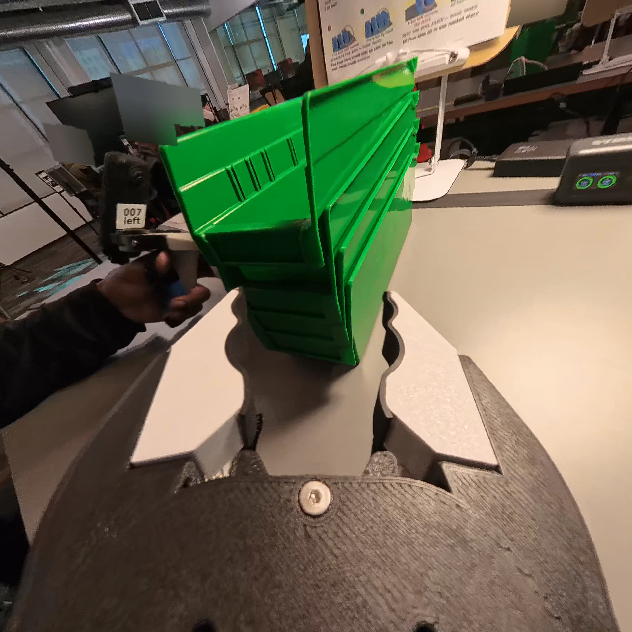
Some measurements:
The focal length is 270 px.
The distance between the lens and the spot at pixel column 8, row 277 is 448.2 cm.
The distance between the lens and the tabletop located at column 496, row 290 is 26.4 cm.
The distance between the lens and the box located at column 296, row 244 is 14.9 cm.
The distance between the lens and the spot at pixel column 19, row 31 is 408.9 cm.
The distance between the lens and the spot at pixel column 259, row 180 is 22.9 cm.
The distance between the lens and the spot at pixel column 438, row 207 is 40.9 cm.
The camera is separated from the spot at pixel column 381, row 162 by 21.8 cm.
The distance from the camera to the spot at pixel column 101, row 128 is 453.6 cm.
